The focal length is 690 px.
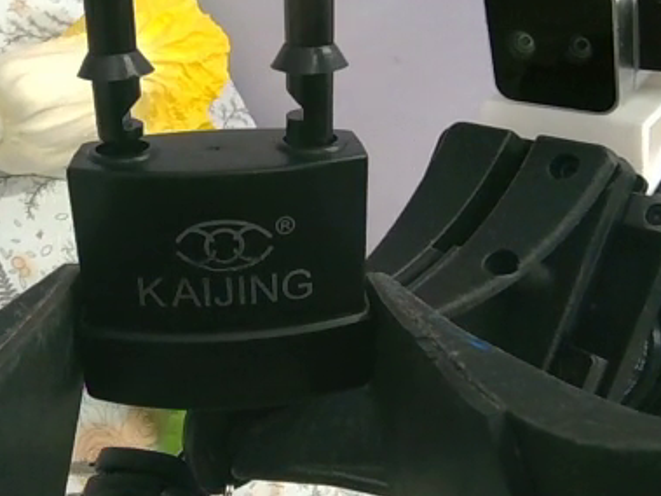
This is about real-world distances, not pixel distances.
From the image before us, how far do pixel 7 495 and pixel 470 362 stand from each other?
0.067 metres

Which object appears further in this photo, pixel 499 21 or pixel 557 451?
pixel 499 21

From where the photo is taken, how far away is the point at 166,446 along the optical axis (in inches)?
16.13

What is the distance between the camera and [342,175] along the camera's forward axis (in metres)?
0.118

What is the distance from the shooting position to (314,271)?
12.3cm

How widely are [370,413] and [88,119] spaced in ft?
0.983

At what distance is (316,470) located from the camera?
0.154m

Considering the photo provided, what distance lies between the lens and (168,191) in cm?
11.2

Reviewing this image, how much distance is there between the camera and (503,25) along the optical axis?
0.218 m

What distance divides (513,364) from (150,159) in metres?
0.066

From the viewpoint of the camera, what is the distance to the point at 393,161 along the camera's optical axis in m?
0.706

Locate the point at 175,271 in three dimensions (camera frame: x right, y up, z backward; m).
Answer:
(-0.027, -0.004, -0.117)

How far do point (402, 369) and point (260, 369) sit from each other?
25 millimetres

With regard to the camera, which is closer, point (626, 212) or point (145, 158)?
point (145, 158)

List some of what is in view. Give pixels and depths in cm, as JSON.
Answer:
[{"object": "black padlock", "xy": [218, 252], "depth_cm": 11.7}]

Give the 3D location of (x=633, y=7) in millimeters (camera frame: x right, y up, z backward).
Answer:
(84, 67, -200)

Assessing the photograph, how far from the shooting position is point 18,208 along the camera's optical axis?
1.312 ft

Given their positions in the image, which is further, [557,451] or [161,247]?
[161,247]
